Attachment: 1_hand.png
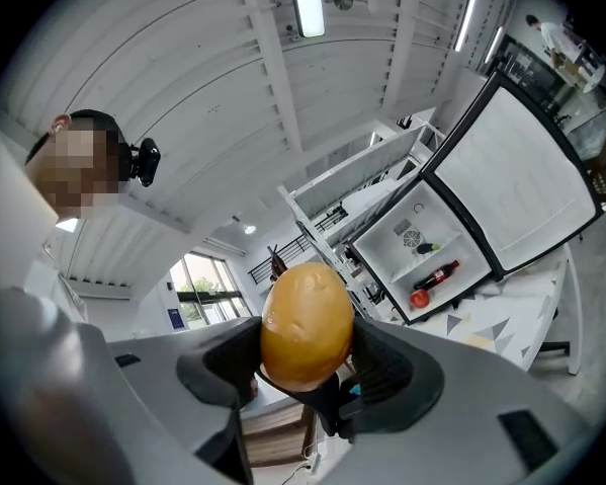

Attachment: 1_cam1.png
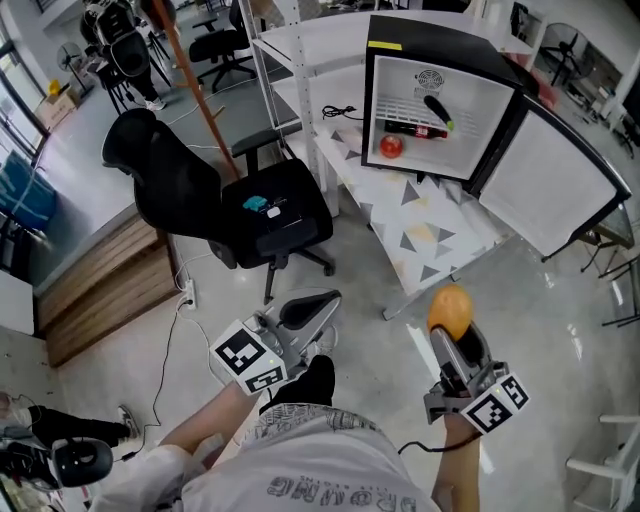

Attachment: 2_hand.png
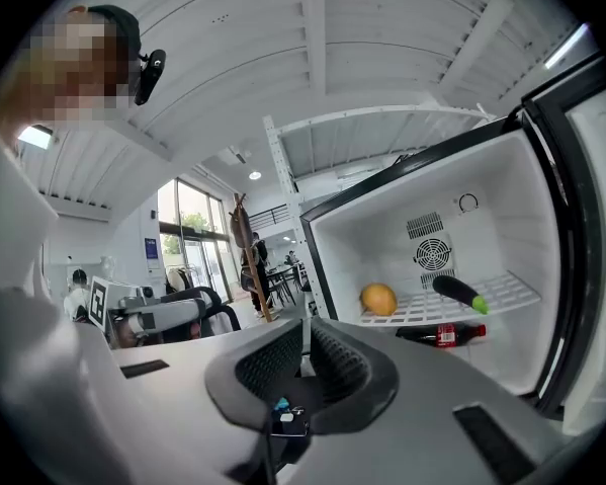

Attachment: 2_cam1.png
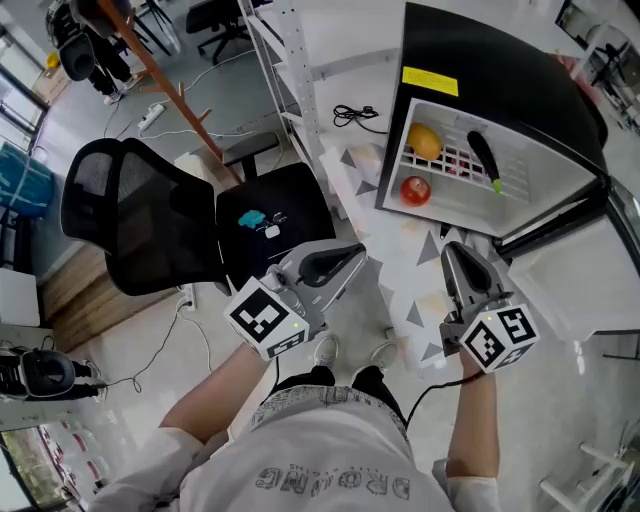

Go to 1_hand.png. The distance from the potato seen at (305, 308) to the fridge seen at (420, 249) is 70.6 centimetres.
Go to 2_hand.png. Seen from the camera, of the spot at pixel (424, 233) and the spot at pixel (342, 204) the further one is the spot at pixel (424, 233).
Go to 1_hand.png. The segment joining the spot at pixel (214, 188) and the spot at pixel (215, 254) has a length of 490.1 centimetres.
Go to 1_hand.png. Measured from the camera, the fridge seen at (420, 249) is 57.5 centimetres away.
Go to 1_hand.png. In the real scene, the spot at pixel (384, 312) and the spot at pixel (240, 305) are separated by 582.2 centimetres, point to point.
